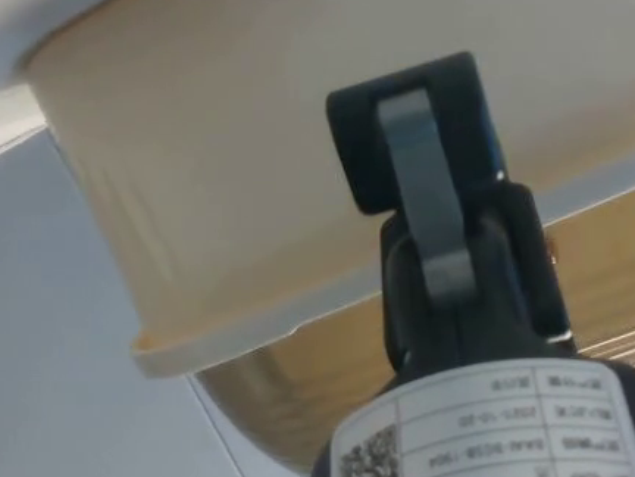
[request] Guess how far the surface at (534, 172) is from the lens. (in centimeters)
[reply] 29 centimeters.
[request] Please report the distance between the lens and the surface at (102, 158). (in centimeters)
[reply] 35 centimeters.
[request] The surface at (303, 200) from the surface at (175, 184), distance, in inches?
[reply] 2 inches.
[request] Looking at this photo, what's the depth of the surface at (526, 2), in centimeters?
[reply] 28 centimeters.
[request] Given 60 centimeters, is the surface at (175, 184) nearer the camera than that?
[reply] Yep.
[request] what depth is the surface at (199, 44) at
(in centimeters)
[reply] 32 centimeters.
